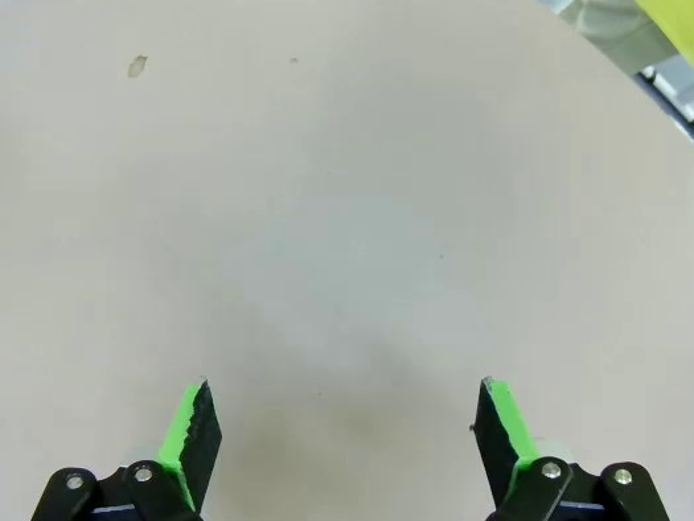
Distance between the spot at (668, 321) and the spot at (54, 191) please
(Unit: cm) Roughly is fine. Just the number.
42

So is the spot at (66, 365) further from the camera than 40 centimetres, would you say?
no

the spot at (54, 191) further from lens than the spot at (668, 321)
no

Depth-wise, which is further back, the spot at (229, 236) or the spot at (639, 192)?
spot at (639, 192)

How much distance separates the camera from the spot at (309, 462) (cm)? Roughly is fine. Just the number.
24

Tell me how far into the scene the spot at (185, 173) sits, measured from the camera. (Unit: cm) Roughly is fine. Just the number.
26

